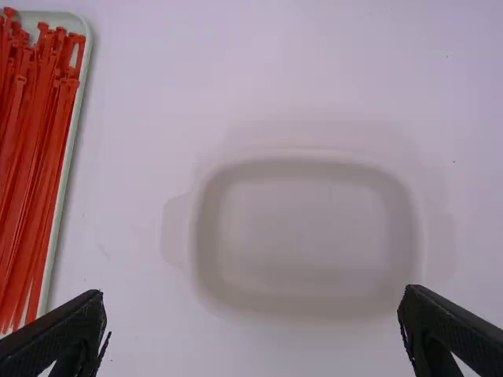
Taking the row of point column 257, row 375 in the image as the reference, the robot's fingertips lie above it.
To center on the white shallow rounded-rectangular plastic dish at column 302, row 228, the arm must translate right.
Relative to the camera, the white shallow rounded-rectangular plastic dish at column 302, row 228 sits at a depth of 29.2 cm.
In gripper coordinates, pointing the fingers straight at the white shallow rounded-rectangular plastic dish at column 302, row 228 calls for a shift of 4.6 cm right and 8.6 cm down.
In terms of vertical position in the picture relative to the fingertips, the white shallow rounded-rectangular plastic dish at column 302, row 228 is further up.
